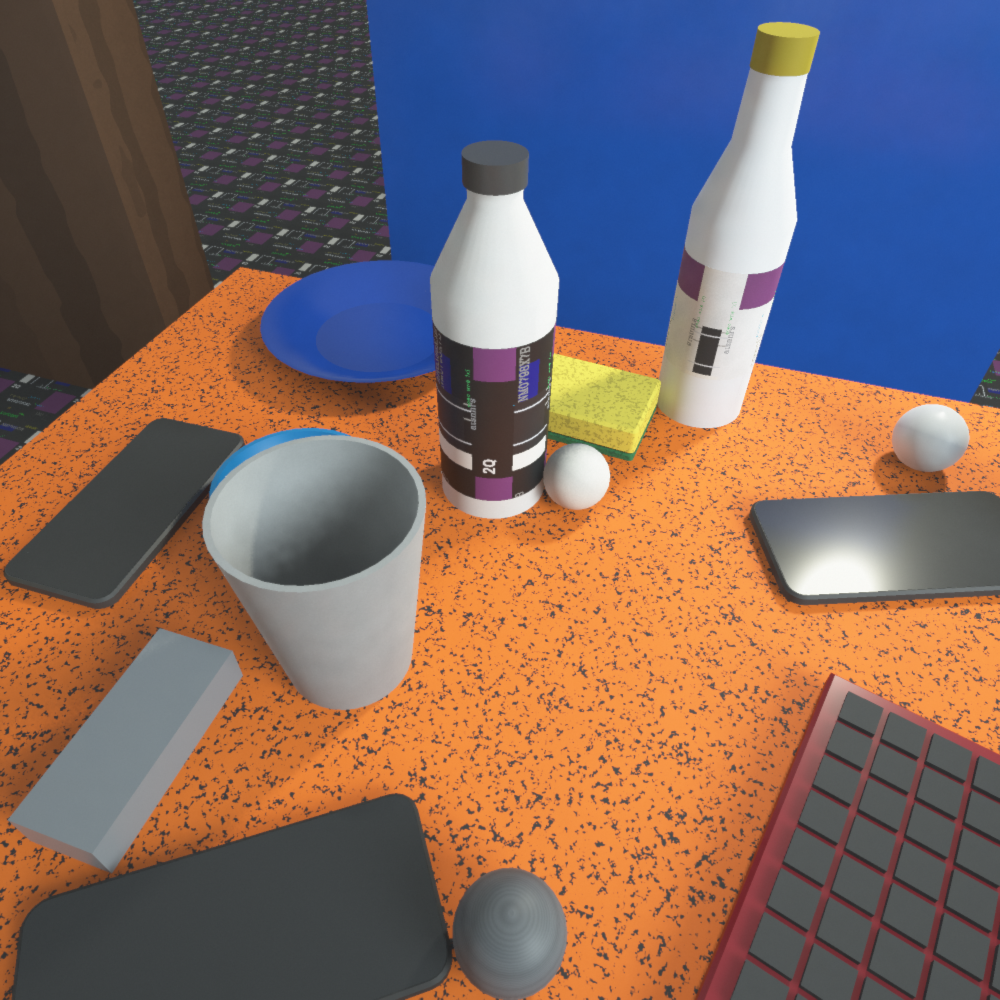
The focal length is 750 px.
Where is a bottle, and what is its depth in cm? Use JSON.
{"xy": [737, 239], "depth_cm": 42.1}
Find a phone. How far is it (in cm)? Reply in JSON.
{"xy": [882, 546], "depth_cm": 42.8}
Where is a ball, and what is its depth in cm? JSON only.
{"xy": [576, 476], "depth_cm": 43.0}
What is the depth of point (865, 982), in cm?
26.7
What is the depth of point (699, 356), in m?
0.48
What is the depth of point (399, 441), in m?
0.50
